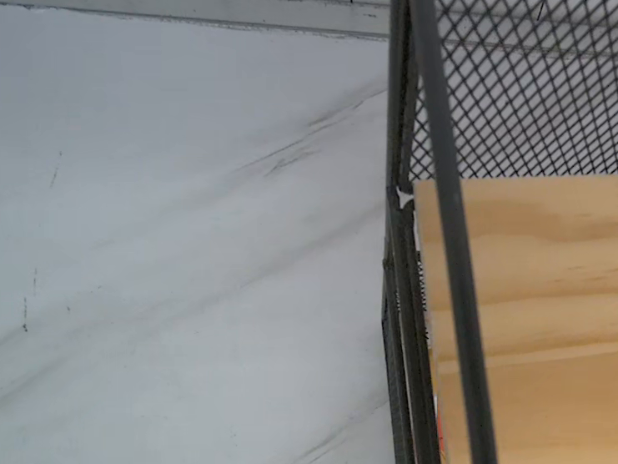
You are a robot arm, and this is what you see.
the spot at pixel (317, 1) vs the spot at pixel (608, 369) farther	the spot at pixel (317, 1)
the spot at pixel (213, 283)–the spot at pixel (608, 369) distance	23.1 cm
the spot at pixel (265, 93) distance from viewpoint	37.0 cm
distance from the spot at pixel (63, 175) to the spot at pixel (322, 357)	16.0 cm
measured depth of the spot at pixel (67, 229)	34.6 cm
